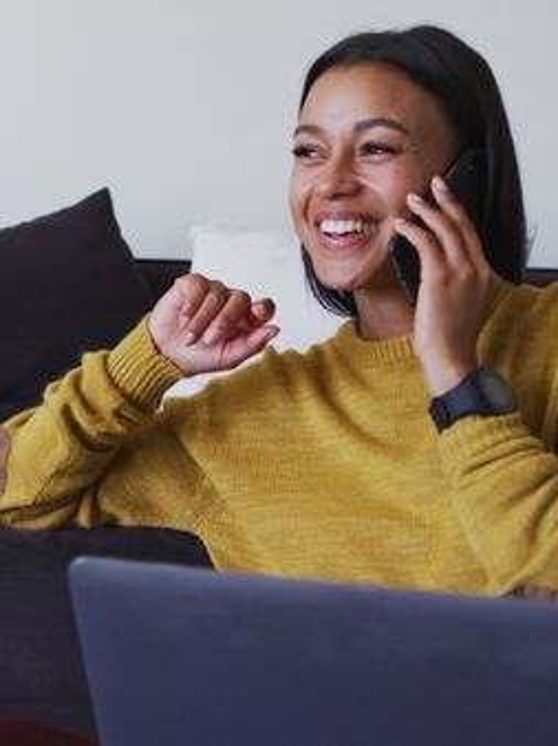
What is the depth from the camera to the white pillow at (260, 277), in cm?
273.0
